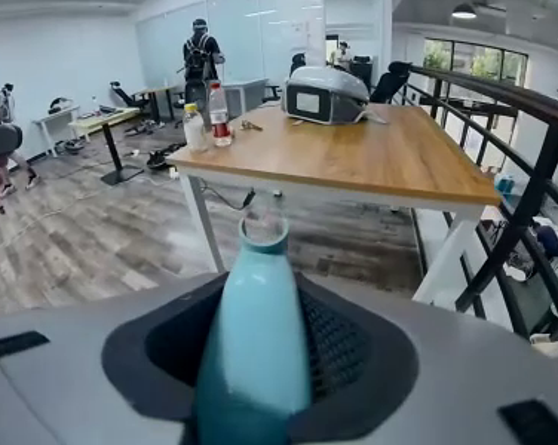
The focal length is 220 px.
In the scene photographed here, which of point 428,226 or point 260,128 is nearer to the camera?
point 260,128

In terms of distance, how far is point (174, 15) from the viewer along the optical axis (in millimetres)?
3075

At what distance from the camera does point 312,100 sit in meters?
0.86

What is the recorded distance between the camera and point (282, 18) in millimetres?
2717

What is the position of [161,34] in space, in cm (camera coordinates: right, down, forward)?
(-262.9, -398.6, 341.5)

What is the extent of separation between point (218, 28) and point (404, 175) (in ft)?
14.74

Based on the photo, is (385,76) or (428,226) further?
(385,76)

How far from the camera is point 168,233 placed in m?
1.54

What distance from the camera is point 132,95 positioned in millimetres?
4153

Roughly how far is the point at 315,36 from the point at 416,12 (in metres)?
3.56

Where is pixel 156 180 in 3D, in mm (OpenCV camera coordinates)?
(-1305, -404, 2174)

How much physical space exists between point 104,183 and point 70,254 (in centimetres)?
117.6

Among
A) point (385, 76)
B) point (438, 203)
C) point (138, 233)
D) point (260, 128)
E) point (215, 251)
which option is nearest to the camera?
point (438, 203)

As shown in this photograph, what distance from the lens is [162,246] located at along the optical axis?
144.6 centimetres

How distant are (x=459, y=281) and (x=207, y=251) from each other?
1252mm

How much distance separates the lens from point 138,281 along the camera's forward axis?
1228mm

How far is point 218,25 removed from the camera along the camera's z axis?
3.04m

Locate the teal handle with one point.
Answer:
(254,335)
